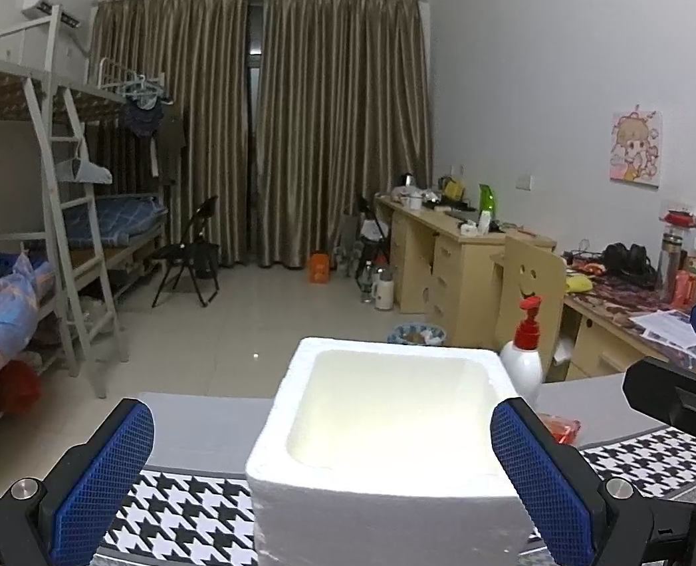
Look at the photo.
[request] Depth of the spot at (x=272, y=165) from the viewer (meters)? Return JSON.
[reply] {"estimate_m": 3.58}
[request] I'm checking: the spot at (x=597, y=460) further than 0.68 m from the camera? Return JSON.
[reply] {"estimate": false}
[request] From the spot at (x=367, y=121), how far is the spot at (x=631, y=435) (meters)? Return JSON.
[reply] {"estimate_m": 3.59}
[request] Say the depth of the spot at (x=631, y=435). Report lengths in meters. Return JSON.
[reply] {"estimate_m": 0.45}
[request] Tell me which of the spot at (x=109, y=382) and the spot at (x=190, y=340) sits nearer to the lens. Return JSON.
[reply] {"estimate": "spot at (x=109, y=382)"}
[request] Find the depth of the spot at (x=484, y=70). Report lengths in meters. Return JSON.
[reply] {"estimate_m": 2.54}
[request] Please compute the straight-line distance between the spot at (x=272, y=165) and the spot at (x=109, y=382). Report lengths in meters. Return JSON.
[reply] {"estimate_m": 2.47}
